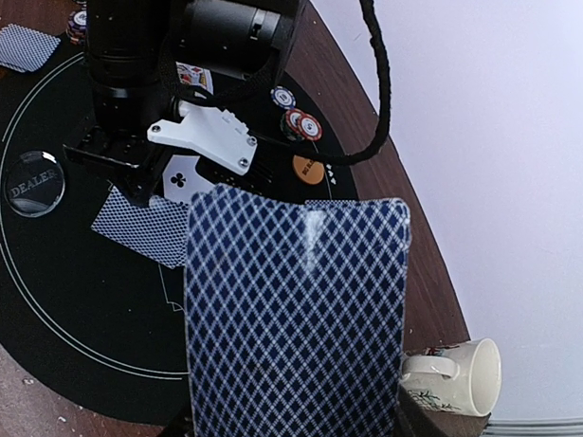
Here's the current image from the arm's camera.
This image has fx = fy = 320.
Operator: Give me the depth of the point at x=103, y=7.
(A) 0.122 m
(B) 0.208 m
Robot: (A)
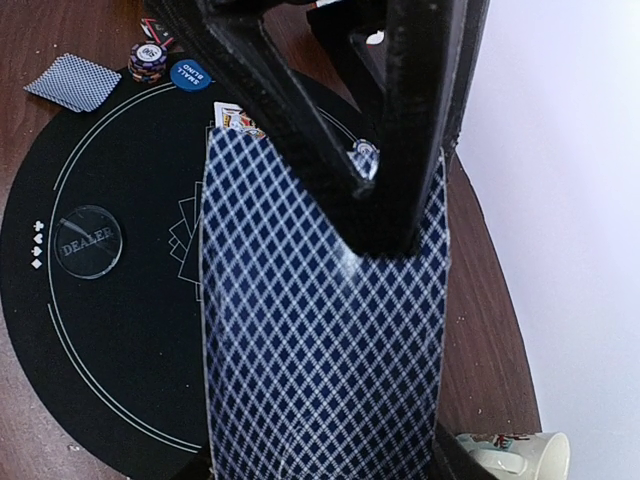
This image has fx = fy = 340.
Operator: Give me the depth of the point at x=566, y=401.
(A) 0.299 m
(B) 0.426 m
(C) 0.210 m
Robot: (B)
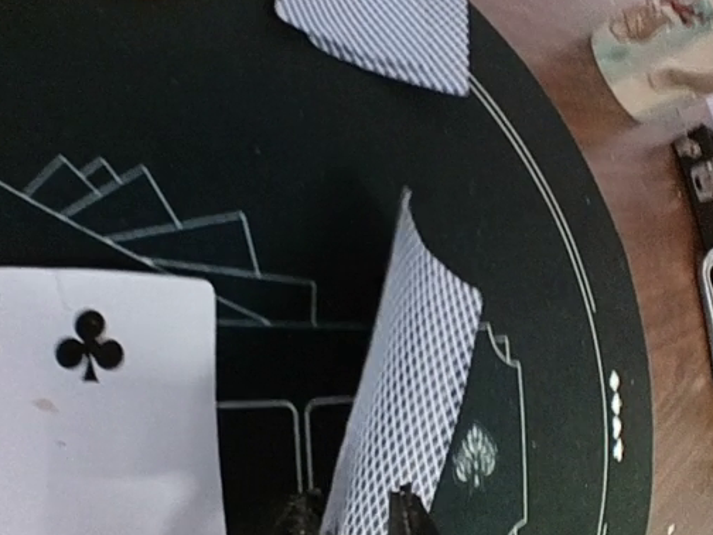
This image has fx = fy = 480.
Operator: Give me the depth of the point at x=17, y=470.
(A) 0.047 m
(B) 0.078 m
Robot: (B)
